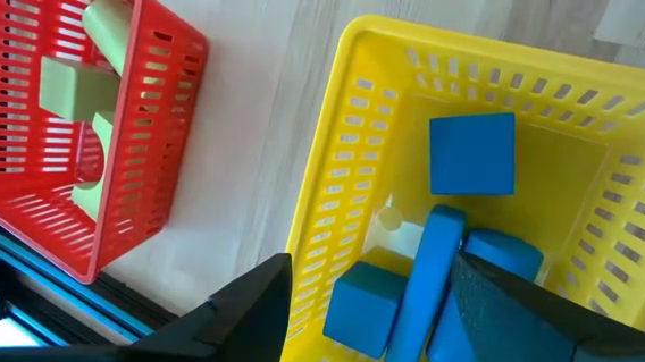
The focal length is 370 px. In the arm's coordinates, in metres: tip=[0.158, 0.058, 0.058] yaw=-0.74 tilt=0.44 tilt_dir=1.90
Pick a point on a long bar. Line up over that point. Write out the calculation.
Long bar: pixel (424, 287)
Spot straight below the gripper: (423, 225)
Error right in the picture ≈ 0.006 m
Error up in the picture ≈ -0.022 m
Picture right, in the arm's axes = (cos(yaw), sin(yaw)) = (cos(-0.74), sin(-0.74)) = (0.738, -0.674)
Picture up, in the arm's axes = (-sin(yaw), cos(yaw)) = (0.674, 0.738)
Move = error right · picture right + error up · picture up = 0.006 · (0.738, -0.674) + (-0.022) · (0.674, 0.738) = (-0.010, -0.020) m
Goal = tip + move = (0.158, 0.058) + (-0.010, -0.020) = (0.148, 0.038) m
Length of the move = √((-0.010)² + (-0.020)²) = 0.022 m
Lined up before the move (within 0.02 m)? 0.022 ≥ 0.02, so no
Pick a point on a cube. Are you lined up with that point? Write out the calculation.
Cube: pixel (471, 156)
Spot straight below the gripper: (423, 225)
Error right in the picture ≈ 0.023 m
Error up in the picture ≈ 0.034 m
Picture right, in the arm's axes = (cos(yaw), sin(yaw)) = (cos(-0.74), sin(-0.74)) = (0.738, -0.674)
Picture up, in the arm's axes = (-sin(yaw), cos(yaw)) = (0.674, 0.738)
Move = error right · picture right + error up · picture up = 0.023 · (0.738, -0.674) + 0.034 · (0.674, 0.738) = (0.040, 0.010) m
Goal = tip + move = (0.158, 0.058) + (0.040, 0.010) = (0.198, 0.068) m
Length of the move = √(0.040² + 0.010²) = 0.041 m
Lined up (within 0.02 m)? 0.041 ≥ 0.02, so no
